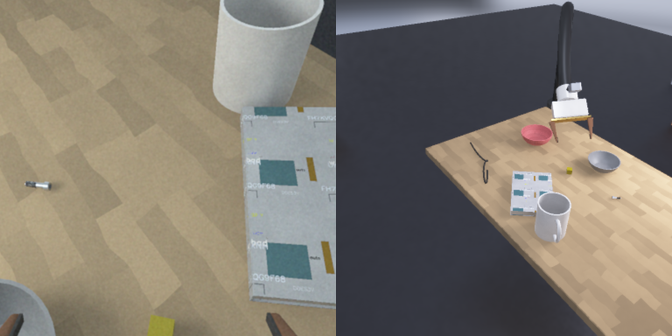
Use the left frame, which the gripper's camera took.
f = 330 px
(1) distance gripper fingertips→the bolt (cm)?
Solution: Approximately 21.9 cm
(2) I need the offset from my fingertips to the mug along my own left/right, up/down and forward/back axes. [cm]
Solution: 10.3 cm to the right / 10.8 cm up / 19.6 cm forward
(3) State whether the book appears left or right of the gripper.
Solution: Right
